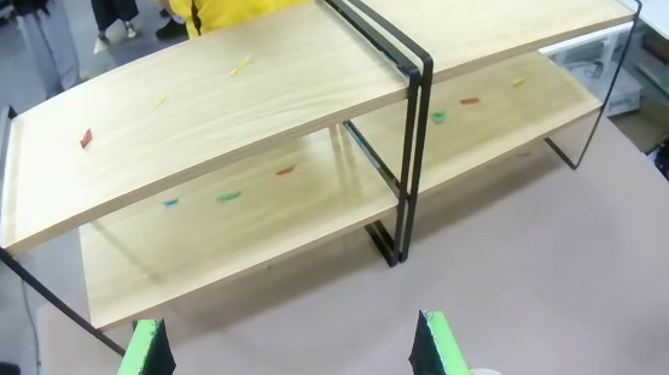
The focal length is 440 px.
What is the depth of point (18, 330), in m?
1.590
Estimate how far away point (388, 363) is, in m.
0.557
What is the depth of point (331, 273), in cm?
64.8
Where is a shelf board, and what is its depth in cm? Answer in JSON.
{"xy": [152, 252], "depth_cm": 52.1}
